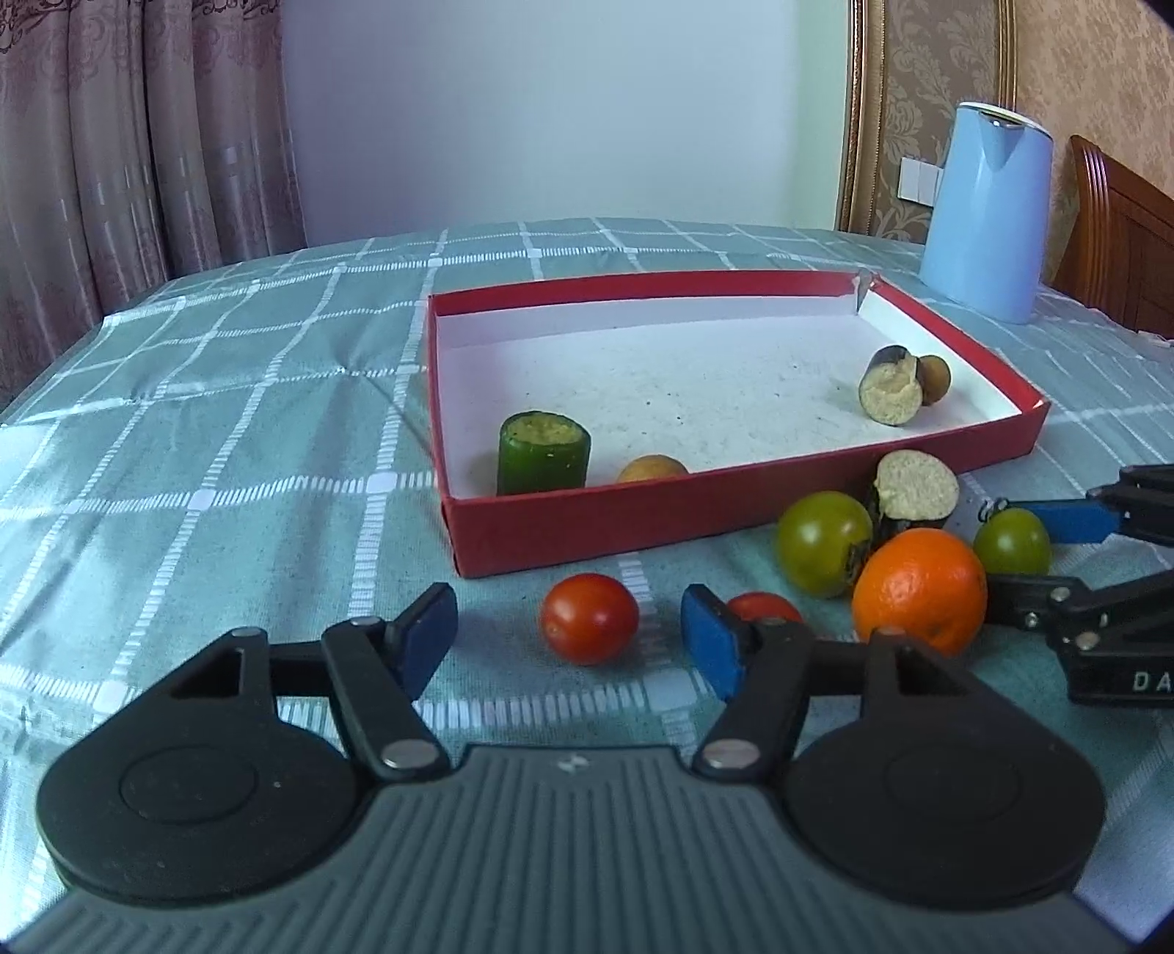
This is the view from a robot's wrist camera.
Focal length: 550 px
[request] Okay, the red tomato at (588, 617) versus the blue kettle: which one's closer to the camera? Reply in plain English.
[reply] From the camera's viewpoint, the closer of the red tomato at (588, 617) and the blue kettle is the red tomato.
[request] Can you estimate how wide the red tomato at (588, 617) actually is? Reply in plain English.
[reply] The red tomato at (588, 617) is roughly 2.6 cm across.
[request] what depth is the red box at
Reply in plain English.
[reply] The depth of the red box is 28.8 cm.
